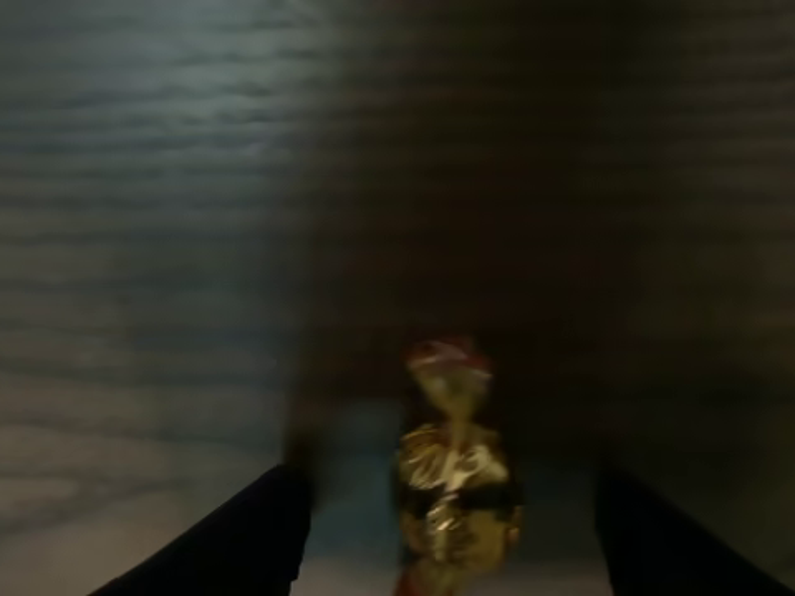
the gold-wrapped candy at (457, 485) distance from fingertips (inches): 0.7
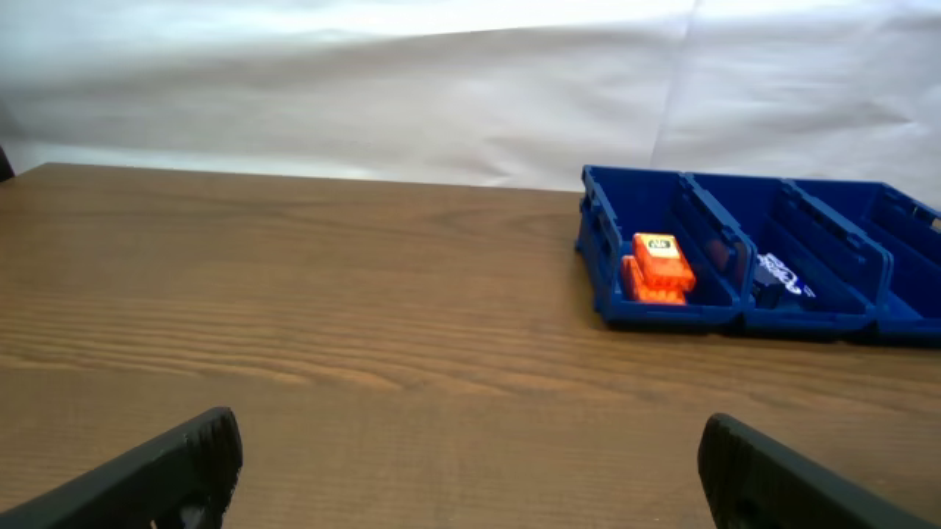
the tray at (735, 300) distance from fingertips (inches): 13.2
